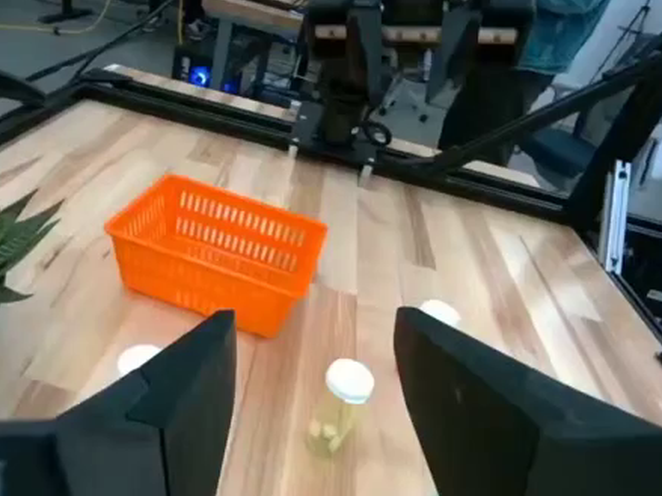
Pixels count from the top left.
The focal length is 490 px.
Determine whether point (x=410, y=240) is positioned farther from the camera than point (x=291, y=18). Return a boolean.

false

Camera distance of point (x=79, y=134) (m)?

0.561

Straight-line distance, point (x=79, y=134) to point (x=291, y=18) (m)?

1.377

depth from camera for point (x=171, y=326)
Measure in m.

0.349

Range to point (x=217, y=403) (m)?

0.085

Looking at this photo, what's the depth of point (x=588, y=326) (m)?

0.519

